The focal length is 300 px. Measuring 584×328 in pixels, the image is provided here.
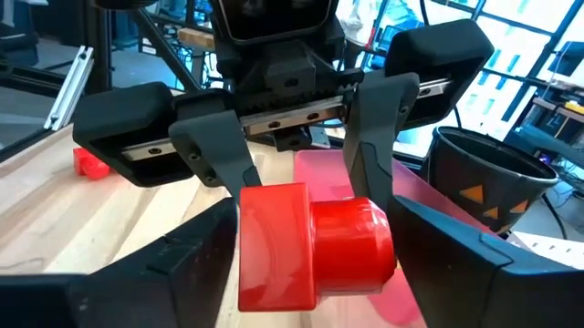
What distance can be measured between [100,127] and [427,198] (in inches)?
17.79

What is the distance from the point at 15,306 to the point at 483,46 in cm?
16.4

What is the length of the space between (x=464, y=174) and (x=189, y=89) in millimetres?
475

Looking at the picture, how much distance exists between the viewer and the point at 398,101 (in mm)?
128

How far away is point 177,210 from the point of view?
0.367m

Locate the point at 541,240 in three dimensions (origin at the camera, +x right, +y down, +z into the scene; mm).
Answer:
(239, 75, 281)

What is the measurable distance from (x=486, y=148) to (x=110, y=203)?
1.893ft

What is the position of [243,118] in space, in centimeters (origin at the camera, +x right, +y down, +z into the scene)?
(-2.4, -2.2, 14.9)

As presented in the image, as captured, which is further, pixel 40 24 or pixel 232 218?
pixel 40 24

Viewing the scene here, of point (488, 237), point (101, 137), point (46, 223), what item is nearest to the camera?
point (488, 237)

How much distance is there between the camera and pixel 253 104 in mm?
145

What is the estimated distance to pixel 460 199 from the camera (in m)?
0.423

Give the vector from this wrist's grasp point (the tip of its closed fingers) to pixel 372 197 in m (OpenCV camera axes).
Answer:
(0.023, -0.004, 0.014)

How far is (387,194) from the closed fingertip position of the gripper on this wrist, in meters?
0.033

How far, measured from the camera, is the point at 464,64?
141mm

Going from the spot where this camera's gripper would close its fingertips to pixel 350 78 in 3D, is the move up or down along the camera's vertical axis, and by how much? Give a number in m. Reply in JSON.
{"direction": "up", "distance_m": 0.059}

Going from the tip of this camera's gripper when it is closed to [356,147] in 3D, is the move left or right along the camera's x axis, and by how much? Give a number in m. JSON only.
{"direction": "right", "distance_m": 0.019}

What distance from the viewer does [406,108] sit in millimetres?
138

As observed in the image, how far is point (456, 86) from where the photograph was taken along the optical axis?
0.154 m

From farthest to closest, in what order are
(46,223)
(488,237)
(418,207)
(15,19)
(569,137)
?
1. (569,137)
2. (15,19)
3. (46,223)
4. (418,207)
5. (488,237)

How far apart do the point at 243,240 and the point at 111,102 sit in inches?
3.53

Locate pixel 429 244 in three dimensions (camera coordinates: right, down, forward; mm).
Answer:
(38, 22, 81)

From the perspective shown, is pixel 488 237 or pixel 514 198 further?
pixel 514 198

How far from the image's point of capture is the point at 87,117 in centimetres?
12.1

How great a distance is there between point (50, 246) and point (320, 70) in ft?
1.005

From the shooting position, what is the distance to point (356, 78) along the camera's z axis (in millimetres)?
143

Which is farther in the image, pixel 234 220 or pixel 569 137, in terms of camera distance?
pixel 569 137
